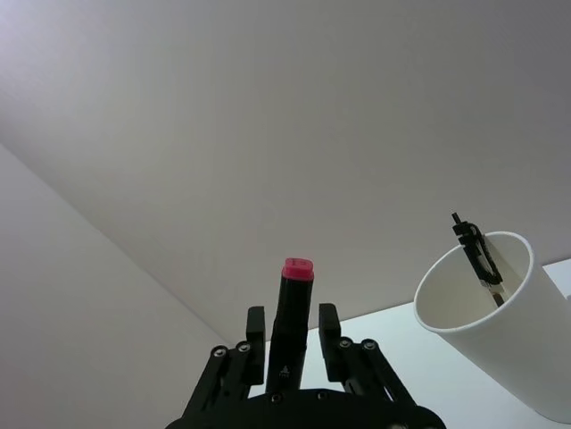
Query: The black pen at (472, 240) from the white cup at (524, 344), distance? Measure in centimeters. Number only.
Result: 7.9
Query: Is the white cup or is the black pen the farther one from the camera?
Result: black pen
